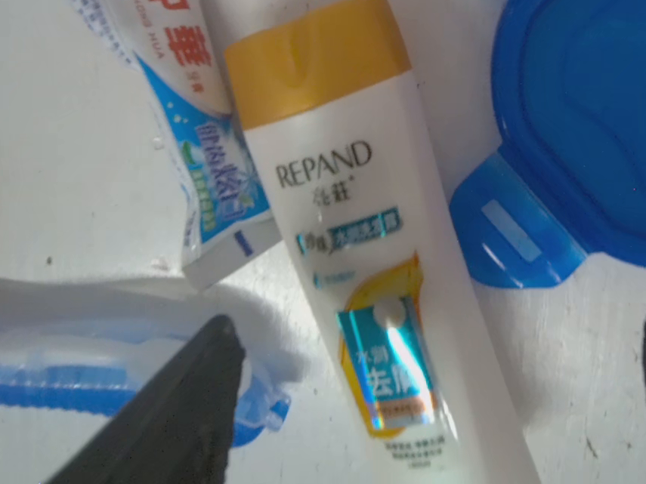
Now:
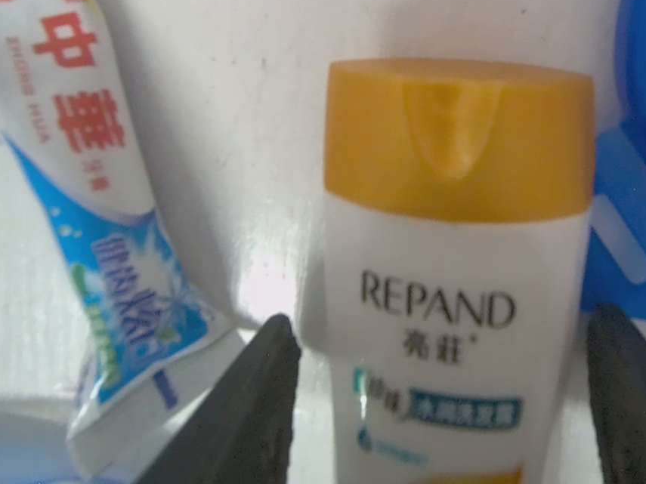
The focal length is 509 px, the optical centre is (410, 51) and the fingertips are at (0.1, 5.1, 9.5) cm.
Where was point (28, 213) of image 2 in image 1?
[146, 113]
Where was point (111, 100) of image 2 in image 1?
[201, 33]
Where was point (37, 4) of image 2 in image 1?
out of view
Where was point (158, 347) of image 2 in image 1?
[239, 207]
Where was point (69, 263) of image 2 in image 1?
[179, 142]
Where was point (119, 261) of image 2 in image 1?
[213, 141]
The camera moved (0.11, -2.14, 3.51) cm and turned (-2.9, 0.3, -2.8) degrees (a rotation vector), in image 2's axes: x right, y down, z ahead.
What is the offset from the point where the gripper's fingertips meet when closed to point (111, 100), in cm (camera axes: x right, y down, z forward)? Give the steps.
Match in image 1: (201, 33)
Lens distortion: small
Corrected for the turn = (201, 33) rotated by (2.9, -0.3, 2.8) degrees = (199, -3)
Parallax in y = -3 - 100 = -103 px
Pixels from centre = -3 - 51 = -54 px
Depth = (focal length · move down - pixels from centre · move ahead) / parallax = (509 · (-2.14) - (-54) · 3.51) / (-103) = (-1089.26 - (-189.54)) / (-103) = -899.72 / (-103) = 8.7 cm
Right of the camera = (x - centre x) · depth / focal length = (111 - 410) · 8.7 / 509 = -5.1 cm
Down from the camera = (y - centre y) · depth / focal length = (100 - 51) · 8.7 / 509 = 0.8 cm
Offset = (right, down, depth) - fingertips = (-5.1, 0.8, 8.7) - (0.1, 5.1, 9.5) = (-5.2, -4.3, -0.8) cm
Between the fingers? no
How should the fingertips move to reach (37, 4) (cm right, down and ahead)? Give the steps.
Match in image 1: out of view, so can't triangulate
Depth by eye ≈ 8.7 cm
Right of the camera = (x - centre x) · depth / focal length = (37 - 410) · 8.7 / 509 = -6.4 cm
Down from the camera = (y - centre y) · depth / focal length = (4 - 51) · 8.7 / 509 = -0.8 cm
Offset = (right, down, depth) - fingertips = (-6.4, -0.8, 8.7) - (0.1, 5.1, 9.5) = (-6.5, -5.9, -0.8) cm
Between the fingers? no
